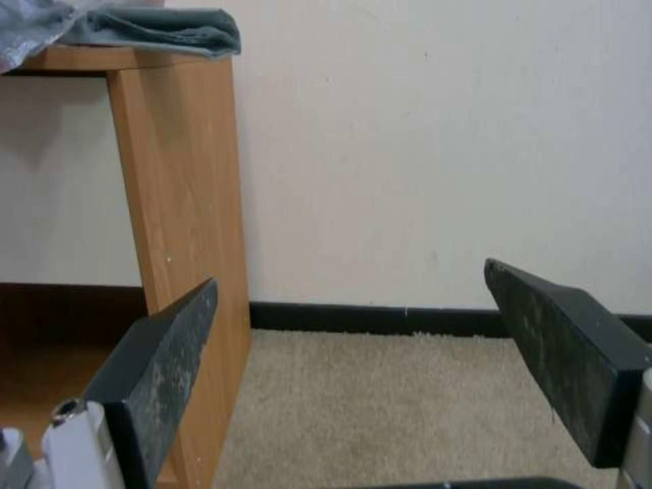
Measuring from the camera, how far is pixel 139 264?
0.328 metres

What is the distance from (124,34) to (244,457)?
0.461m

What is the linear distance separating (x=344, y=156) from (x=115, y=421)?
0.620 m

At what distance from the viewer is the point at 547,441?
58.2 centimetres

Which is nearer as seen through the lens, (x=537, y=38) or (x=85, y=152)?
(x=85, y=152)

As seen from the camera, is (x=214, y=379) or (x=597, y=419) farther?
(x=214, y=379)

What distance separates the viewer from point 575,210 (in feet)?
2.317

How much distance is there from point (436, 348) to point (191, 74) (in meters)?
0.633

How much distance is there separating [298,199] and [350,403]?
321 millimetres

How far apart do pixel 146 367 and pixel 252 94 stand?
600 mm

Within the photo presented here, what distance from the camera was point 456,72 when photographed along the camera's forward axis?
61.4cm

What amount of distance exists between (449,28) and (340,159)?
262mm

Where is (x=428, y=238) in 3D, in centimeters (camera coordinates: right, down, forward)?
(21.9, -1.3, 72.7)

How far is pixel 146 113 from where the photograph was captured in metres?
0.313

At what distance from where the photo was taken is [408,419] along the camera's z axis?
0.605 m

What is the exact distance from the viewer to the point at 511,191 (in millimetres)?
692

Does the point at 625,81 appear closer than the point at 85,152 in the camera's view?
No

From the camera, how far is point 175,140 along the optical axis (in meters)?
0.372

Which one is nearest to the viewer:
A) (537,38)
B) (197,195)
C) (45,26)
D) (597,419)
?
(597,419)

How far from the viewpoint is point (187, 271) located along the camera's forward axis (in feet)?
1.339

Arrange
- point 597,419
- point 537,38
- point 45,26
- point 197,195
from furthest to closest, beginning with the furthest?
point 537,38 > point 197,195 > point 45,26 > point 597,419

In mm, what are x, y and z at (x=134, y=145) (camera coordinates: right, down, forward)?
(-174, -68, 295)

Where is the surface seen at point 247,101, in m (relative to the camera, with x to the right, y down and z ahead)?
(-0.152, -0.205, 0.627)
